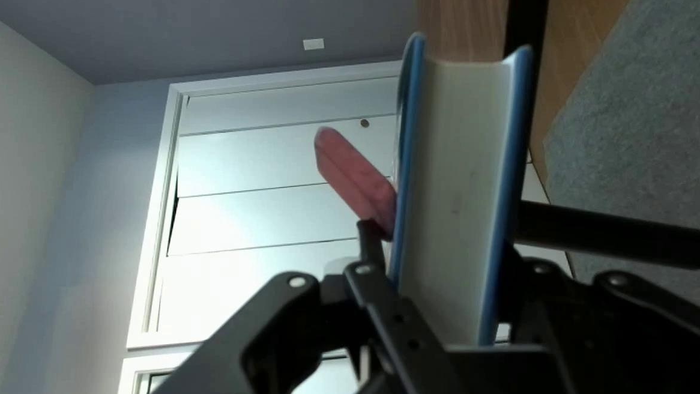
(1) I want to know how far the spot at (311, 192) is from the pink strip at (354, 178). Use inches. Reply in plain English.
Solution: The vector from the spot at (311, 192) to the pink strip at (354, 178) has a length of 92.8 inches.
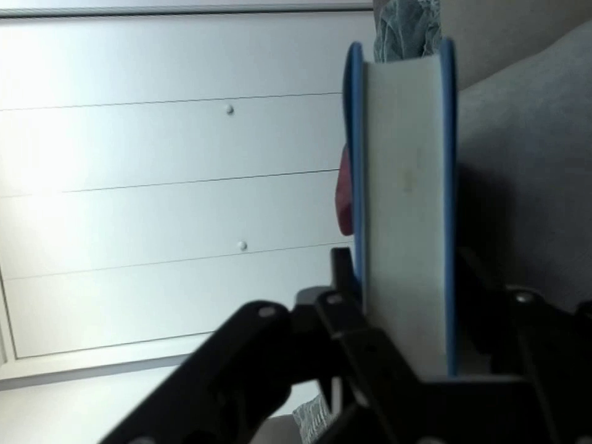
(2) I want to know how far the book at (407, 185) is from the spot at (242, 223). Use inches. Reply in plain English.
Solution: The vector from the book at (407, 185) to the spot at (242, 223) has a length of 85.4 inches.
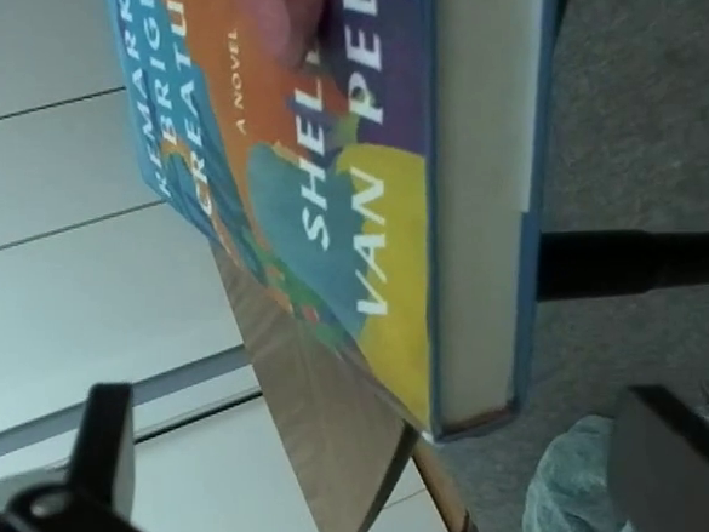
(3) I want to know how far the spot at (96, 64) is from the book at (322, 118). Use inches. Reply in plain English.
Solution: The vector from the spot at (96, 64) to the book at (322, 118) has a length of 99.5 inches.
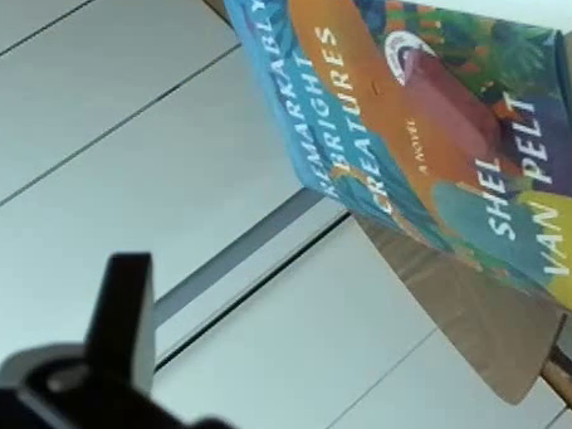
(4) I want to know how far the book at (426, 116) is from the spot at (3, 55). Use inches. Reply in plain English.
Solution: The vector from the book at (426, 116) to the spot at (3, 55) has a length of 94.2 inches.
